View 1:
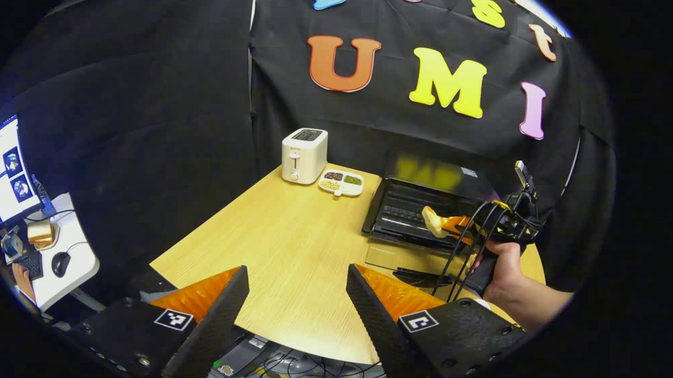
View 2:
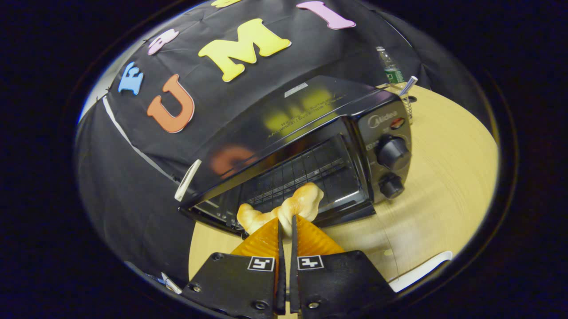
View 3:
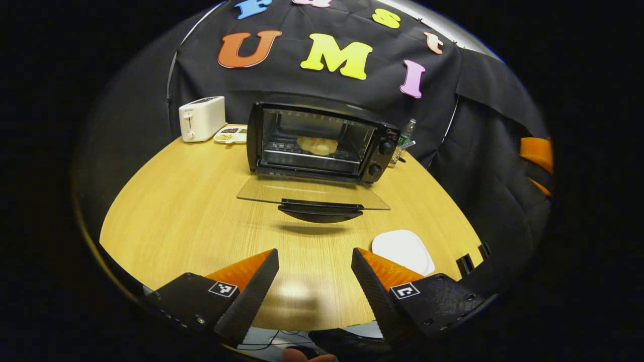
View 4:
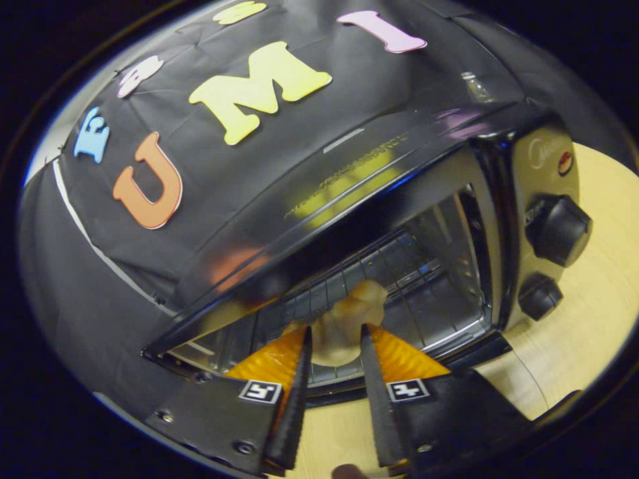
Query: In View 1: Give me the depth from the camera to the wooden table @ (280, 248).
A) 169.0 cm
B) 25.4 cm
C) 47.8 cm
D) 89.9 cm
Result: C
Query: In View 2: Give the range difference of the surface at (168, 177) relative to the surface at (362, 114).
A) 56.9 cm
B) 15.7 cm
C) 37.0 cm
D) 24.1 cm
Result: A
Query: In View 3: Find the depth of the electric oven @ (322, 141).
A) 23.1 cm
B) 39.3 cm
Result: B
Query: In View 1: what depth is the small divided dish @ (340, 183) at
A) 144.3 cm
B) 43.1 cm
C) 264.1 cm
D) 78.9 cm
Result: D
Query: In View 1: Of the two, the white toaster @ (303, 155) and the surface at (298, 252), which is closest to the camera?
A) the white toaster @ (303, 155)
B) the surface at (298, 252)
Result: B
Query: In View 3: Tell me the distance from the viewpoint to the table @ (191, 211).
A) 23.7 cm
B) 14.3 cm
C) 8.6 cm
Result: A
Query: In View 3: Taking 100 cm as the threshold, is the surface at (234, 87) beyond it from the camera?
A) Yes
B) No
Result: B
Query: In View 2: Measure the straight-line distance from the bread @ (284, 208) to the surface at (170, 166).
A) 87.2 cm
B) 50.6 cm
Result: A
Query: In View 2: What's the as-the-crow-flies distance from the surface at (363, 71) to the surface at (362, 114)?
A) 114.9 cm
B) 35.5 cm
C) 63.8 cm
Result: C
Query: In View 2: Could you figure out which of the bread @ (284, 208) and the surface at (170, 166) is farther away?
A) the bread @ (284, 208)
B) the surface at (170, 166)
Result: B
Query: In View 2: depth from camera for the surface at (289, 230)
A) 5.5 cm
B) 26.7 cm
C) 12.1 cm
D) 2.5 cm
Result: C
